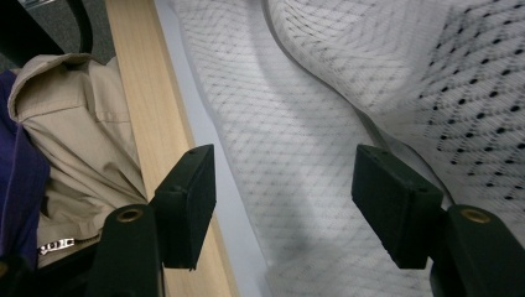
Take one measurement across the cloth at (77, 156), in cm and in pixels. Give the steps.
True span ≈ 15.6 cm
Endpoints: (58, 56), (93, 238)
Span in pixels = √((93 − 58)² + (238 − 56)²) = 185 px
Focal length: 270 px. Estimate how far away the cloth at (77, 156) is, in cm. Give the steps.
Depth = focal length × true span ÷ span in pixels = 270 × 15.6 ÷ 185 = 22.8 cm
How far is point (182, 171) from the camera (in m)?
0.081
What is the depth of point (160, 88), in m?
0.200
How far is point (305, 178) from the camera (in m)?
0.152
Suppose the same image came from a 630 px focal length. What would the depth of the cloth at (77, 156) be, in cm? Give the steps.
Depth = focal length × true span ÷ span in pixels = 630 × 15.6 ÷ 185 = 53.1 cm
